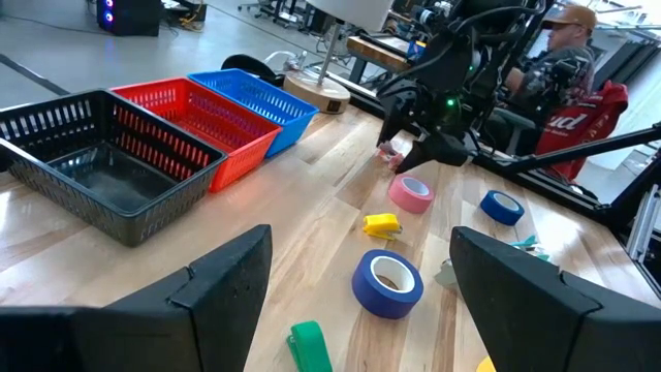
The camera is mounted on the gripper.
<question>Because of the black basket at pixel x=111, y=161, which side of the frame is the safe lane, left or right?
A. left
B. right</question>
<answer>B.</answer>
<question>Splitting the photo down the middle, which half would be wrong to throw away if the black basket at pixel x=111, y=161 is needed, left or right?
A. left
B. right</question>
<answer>A.</answer>
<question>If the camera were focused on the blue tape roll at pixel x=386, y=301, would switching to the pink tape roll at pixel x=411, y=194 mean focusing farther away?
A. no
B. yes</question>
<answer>B.</answer>
